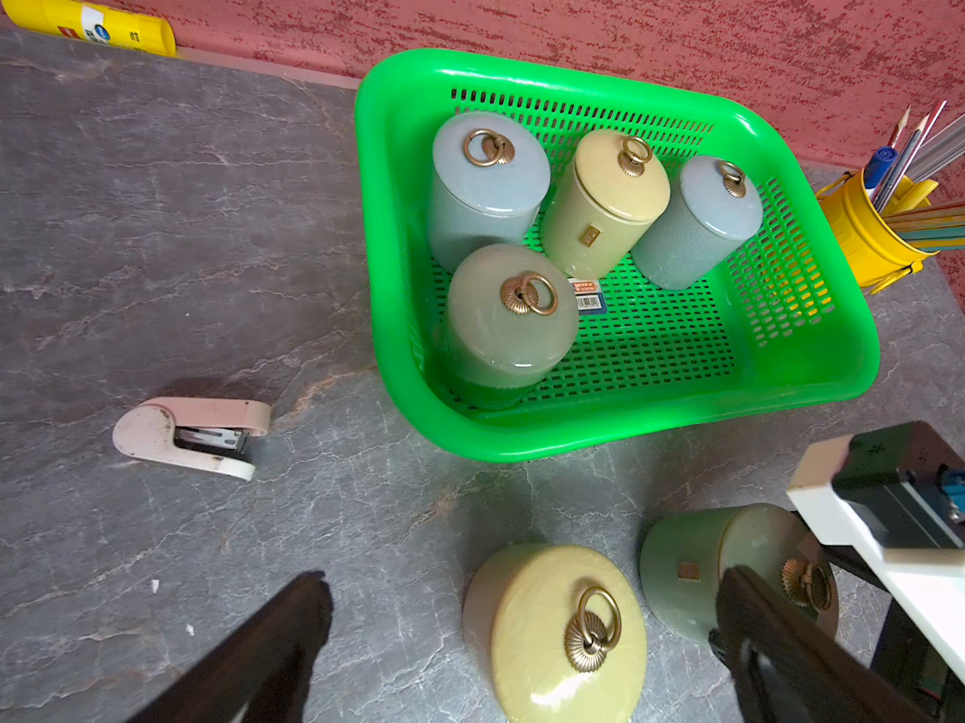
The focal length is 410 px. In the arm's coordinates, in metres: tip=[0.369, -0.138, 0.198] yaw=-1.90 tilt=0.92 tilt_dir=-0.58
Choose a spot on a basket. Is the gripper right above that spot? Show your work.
Basket: pixel (576, 437)
Going straight down, the gripper lands at: (433, 565)
Gap right in the picture ≈ 0.056 m
Gap up in the picture ≈ 0.057 m
Picture right, in the arm's axes = (cos(yaw), sin(yaw)) = (cos(-1.90), sin(-1.90)) = (-0.323, -0.946)
Picture up, in the arm's axes = (-sin(yaw), cos(yaw)) = (0.946, -0.323)
Move = gap right × picture right + gap up × picture up = 0.056 × (-0.323, -0.946) + 0.057 × (0.946, -0.323) = (0.036, -0.071) m
New position = tip + move = (0.369, -0.138) + (0.036, -0.071) = (0.405, -0.209) m
Length of the move = √(0.036² + (-0.071)²) = 0.080 m
Lined up (within 0.02 m)? 0.080 ≥ 0.02, so no
